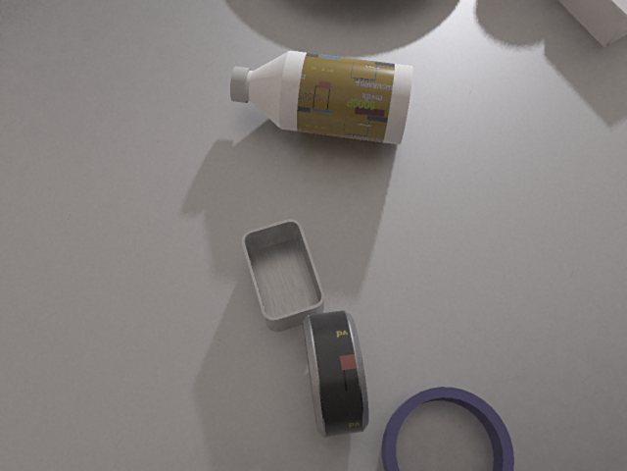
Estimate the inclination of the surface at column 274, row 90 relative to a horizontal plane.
49°.

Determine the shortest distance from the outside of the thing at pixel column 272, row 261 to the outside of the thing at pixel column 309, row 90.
3.5 in.

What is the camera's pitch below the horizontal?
69°.

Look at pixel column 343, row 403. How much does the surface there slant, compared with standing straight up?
54°.

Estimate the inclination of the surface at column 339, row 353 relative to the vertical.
82°.

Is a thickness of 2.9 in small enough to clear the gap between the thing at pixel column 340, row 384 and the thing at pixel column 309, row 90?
Yes.

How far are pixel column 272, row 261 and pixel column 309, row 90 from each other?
5.7 in.

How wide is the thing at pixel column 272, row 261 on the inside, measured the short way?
1.7 in.

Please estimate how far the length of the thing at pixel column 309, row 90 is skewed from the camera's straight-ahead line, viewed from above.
82°.

